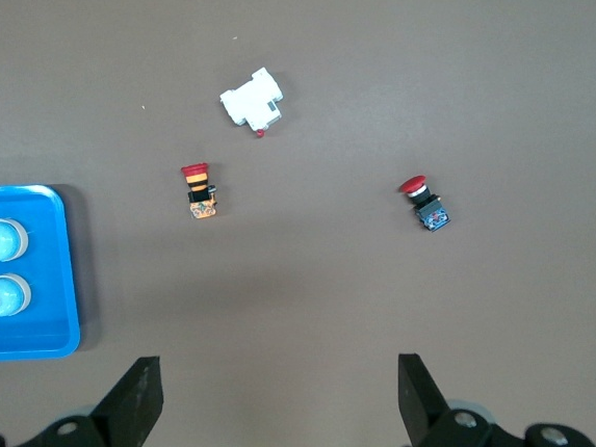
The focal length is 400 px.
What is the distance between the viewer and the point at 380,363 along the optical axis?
2.089 feet

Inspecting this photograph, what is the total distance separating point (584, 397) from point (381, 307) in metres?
0.36

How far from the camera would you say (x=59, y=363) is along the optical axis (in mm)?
654

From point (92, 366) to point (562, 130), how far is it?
0.81m

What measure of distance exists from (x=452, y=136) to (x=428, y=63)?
0.11m

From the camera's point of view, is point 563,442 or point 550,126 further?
point 550,126

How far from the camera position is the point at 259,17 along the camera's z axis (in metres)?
0.57

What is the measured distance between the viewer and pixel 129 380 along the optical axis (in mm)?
130

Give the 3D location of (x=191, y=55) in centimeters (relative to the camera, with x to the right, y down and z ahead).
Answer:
(-15.3, -24.3, 57.8)

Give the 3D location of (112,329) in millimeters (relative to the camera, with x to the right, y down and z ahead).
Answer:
(-293, 167, 642)

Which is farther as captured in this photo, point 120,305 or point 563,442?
point 120,305

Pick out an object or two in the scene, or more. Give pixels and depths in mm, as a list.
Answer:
- tray [33, 343]: 634 mm

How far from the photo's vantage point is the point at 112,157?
0.60m

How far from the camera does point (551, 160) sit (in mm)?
582

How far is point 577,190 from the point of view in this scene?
23.11 inches

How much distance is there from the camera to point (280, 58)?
22.63 inches

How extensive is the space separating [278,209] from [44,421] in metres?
0.52
